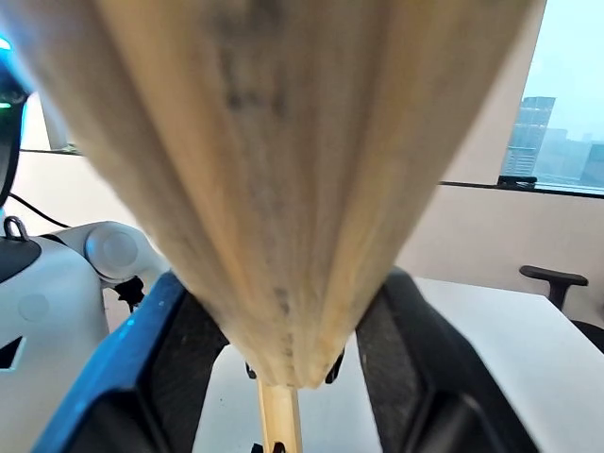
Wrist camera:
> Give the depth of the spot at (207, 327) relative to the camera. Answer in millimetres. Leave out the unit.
75
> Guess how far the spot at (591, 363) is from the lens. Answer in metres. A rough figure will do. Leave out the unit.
0.57
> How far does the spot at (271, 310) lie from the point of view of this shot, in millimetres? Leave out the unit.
65
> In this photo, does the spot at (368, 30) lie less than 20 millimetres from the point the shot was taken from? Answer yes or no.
no
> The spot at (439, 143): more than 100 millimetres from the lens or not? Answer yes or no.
no
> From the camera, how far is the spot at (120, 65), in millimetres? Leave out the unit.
35
